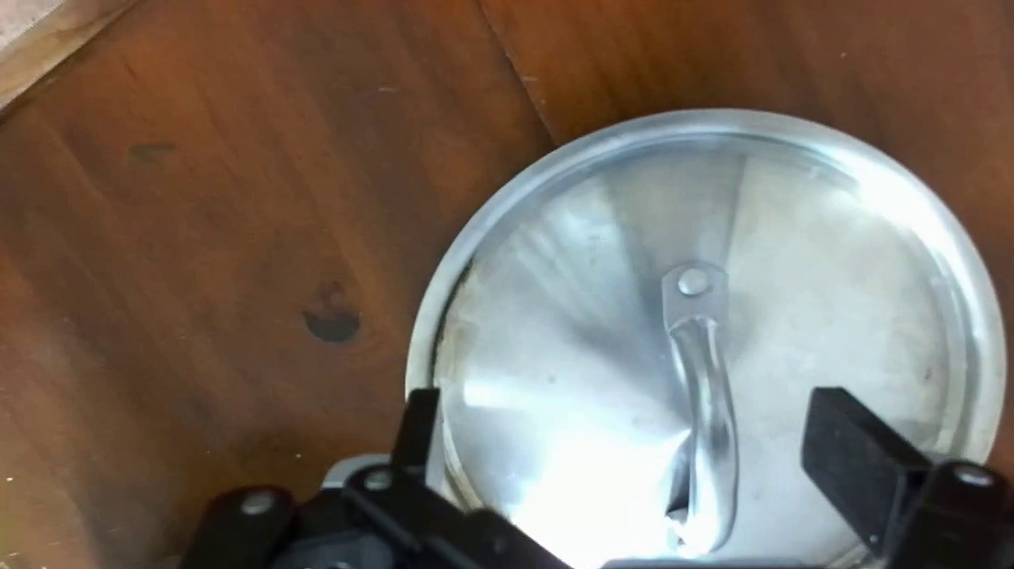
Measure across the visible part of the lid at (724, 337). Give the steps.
Real size ≈ 17.4 cm
Edge pixels: (412, 344), (1002, 331)
Size in pixels = √((1002 - 412)² + (344 - 331)²) = 590 px
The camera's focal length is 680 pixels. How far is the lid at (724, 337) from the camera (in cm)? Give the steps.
Distance from the camera = focal length · real size / size in pixels = 680 · 17.4 / 590 = 20.1 cm
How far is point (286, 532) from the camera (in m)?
0.101
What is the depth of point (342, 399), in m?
0.245
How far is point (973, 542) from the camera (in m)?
0.091
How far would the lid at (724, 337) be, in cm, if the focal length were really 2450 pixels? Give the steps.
Distance from the camera = focal length · real size / size in pixels = 2450 · 17.4 / 590 = 72.3 cm
